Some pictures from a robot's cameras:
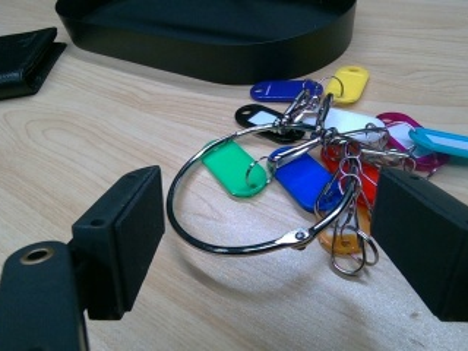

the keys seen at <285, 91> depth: 205 millimeters
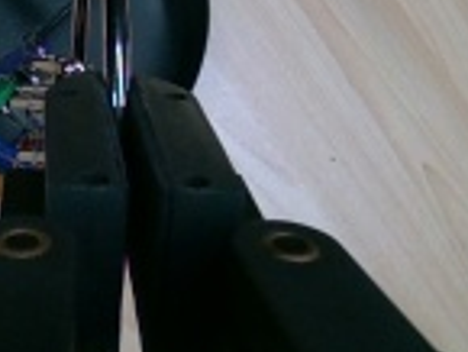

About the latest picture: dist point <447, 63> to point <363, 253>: 108 millimeters
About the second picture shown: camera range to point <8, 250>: 71 millimeters
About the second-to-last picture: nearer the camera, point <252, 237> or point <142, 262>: Point <142, 262>
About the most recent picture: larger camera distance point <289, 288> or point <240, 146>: Point <240, 146>
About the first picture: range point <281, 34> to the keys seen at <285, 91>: 89 millimeters
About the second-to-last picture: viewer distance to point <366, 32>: 251 millimeters
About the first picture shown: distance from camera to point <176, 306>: 126 millimeters
